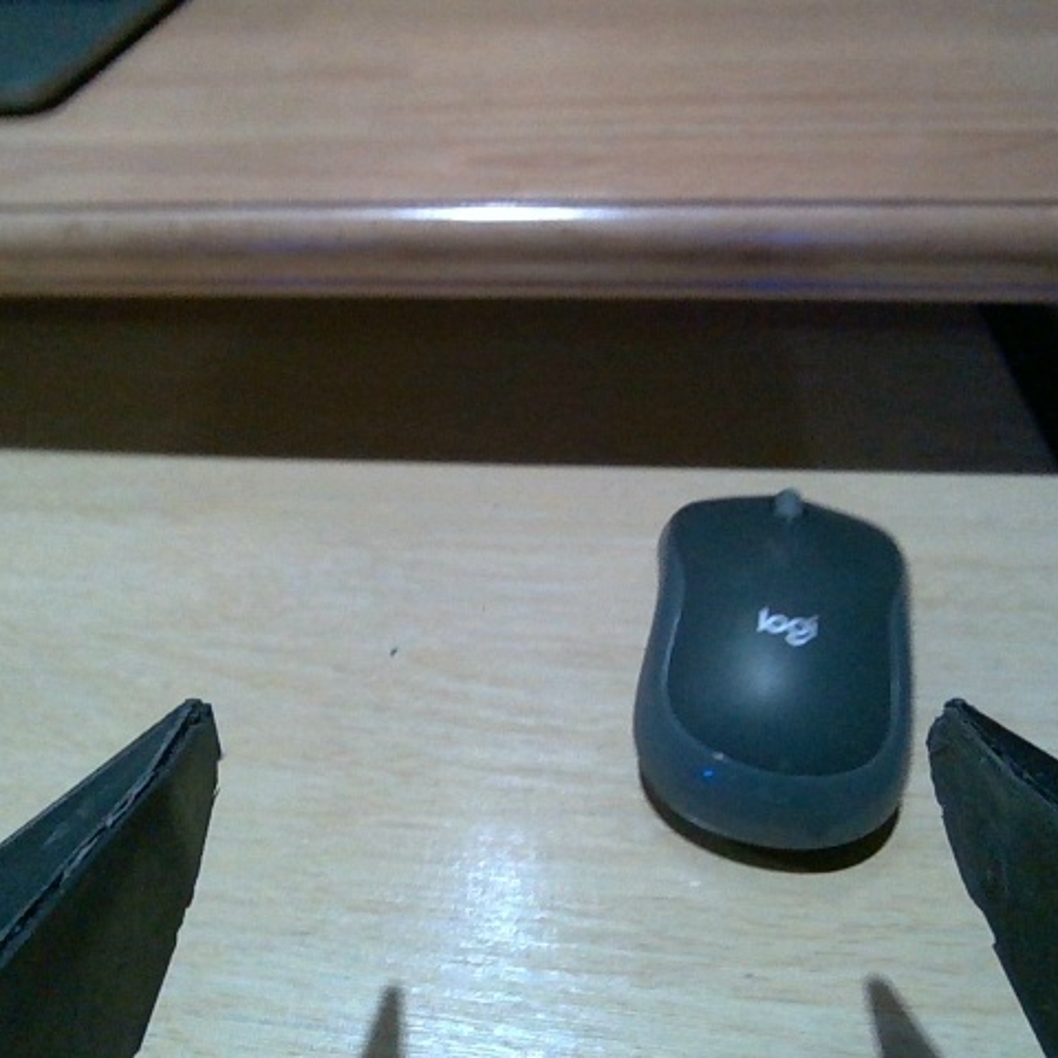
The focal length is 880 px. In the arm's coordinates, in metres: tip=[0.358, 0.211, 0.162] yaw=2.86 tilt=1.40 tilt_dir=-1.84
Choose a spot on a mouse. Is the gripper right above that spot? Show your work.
Mouse: at (770, 726)
Where the gripper would land: (573, 1045)
Gap right in the image ≈ 0.041 m
Gap up in the image ≈ 0.043 m
Image right, in the arm's axes = (cos(yaw), sin(yaw)) = (cos(2.86), sin(2.86)) = (-0.961, 0.278)
Image up, in the arm's axes = (-sin(yaw), cos(yaw)) = (-0.278, -0.961)
Move = gap right × image right + gap up × image up = 0.041 × (-0.961, 0.278) + 0.043 × (-0.278, -0.961) = (-0.051, -0.030) m
Goal = tip + move = (0.358, 0.211) + (-0.051, -0.030) = (0.307, 0.181) m
Distance to move = √((-0.051)² + (-0.030)²) = 0.059 m
Lined up (within 0.02 m)? 0.059 ≥ 0.02, so no
